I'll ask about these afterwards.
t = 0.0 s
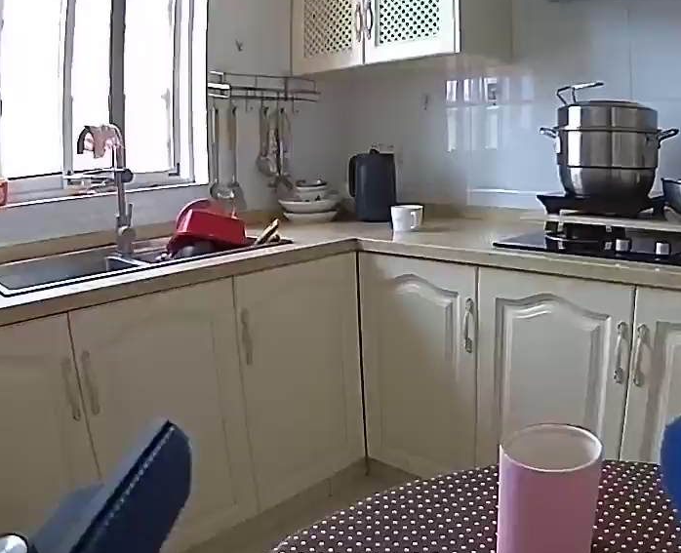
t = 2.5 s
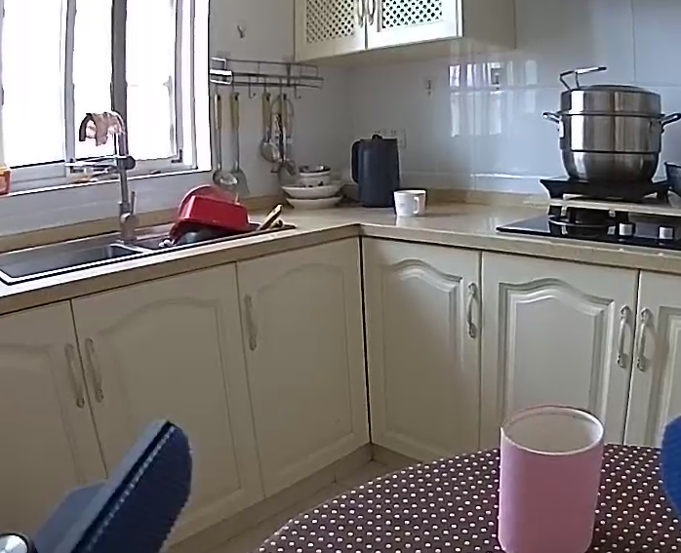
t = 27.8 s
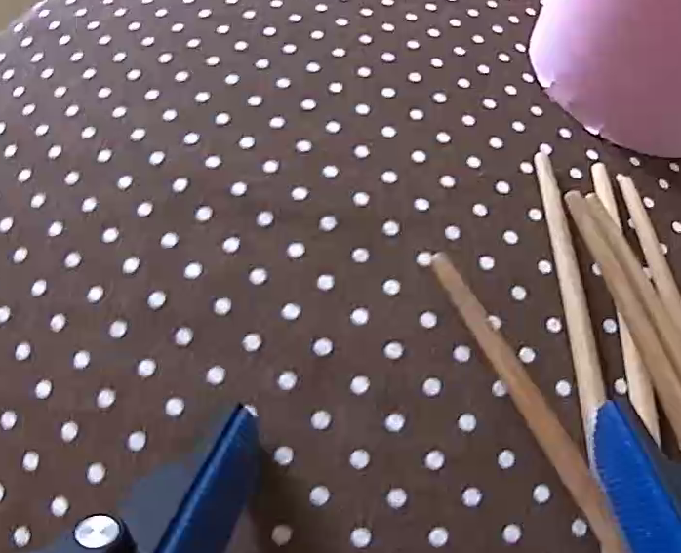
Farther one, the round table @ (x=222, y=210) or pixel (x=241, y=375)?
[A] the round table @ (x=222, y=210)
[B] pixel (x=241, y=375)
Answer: [A]
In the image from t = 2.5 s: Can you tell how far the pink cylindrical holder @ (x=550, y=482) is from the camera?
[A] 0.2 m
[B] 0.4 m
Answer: [B]
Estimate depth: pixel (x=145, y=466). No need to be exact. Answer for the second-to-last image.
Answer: 0.1 m
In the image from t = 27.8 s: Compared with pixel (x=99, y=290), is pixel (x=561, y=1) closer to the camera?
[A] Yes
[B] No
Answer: [B]
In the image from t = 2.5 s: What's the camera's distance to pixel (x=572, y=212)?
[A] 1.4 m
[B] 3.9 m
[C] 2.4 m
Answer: [A]
